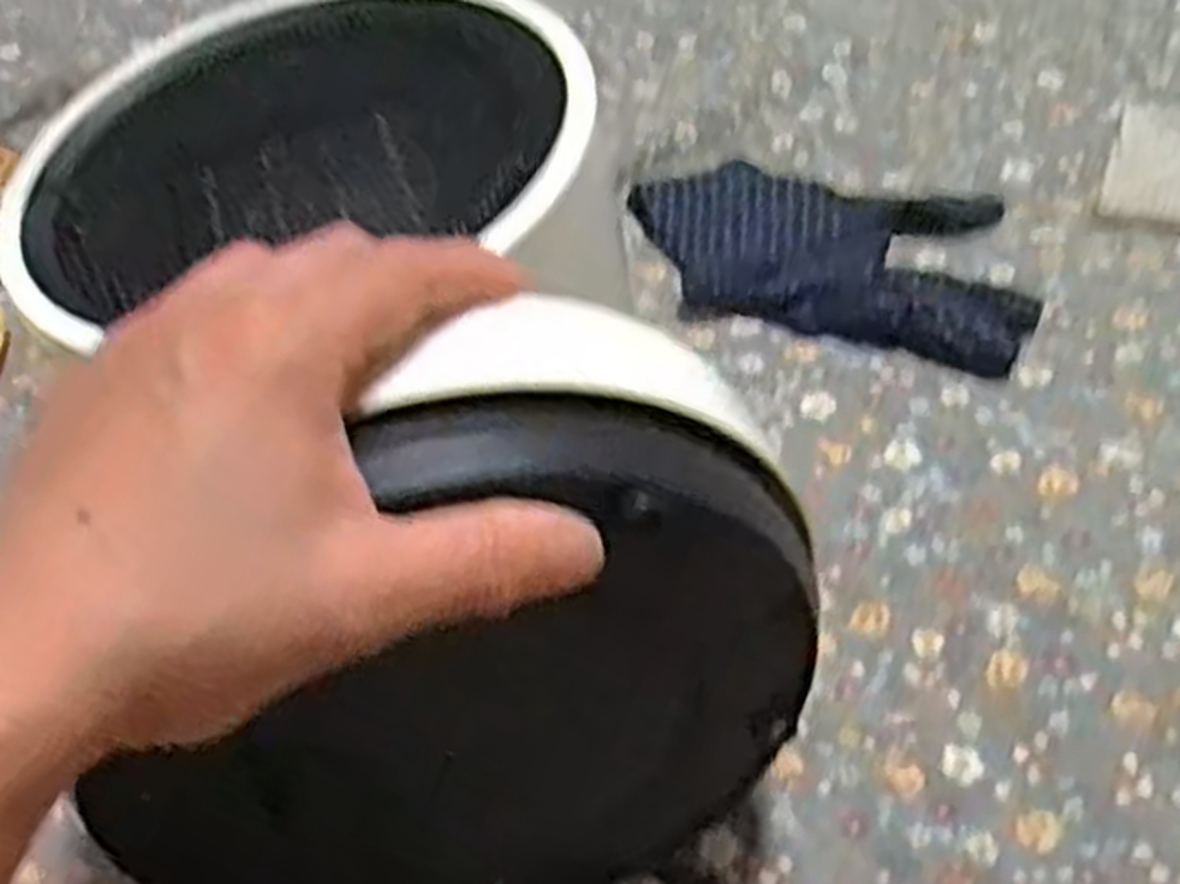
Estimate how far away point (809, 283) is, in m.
0.507
